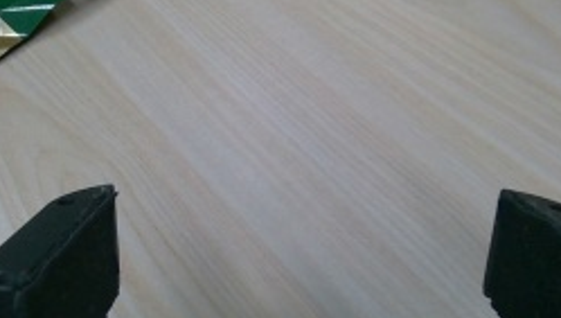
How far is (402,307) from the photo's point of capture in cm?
14.0

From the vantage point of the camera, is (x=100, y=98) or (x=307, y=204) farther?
(x=100, y=98)

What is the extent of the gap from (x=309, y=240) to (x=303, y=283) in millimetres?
14

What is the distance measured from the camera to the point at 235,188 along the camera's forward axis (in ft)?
0.53

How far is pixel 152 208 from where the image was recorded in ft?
0.51

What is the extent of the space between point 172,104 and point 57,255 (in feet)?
0.38

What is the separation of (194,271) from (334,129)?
0.07 metres

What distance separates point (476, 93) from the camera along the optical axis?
17.9 centimetres

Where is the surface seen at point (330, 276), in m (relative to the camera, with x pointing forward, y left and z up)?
(0.145, -0.014, -0.035)

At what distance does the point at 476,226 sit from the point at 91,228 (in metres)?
0.12

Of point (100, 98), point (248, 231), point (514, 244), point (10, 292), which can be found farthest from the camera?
point (100, 98)

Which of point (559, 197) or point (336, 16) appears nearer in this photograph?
point (559, 197)

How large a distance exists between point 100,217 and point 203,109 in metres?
0.10

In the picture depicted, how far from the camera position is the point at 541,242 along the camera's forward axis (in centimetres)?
8.2

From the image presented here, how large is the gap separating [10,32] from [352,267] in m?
0.16

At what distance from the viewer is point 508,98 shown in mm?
178

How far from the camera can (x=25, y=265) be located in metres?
0.06

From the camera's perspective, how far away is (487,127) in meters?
0.17

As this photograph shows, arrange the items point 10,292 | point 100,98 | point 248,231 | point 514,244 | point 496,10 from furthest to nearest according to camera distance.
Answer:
point 496,10 > point 100,98 > point 248,231 > point 514,244 > point 10,292

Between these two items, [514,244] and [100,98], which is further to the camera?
[100,98]

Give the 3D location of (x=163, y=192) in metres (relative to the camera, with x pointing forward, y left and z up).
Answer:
(0.159, 0.039, -0.011)

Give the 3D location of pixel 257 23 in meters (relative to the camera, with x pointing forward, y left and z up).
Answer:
(0.198, 0.009, 0.054)

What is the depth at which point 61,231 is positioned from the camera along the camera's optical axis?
7.4 centimetres
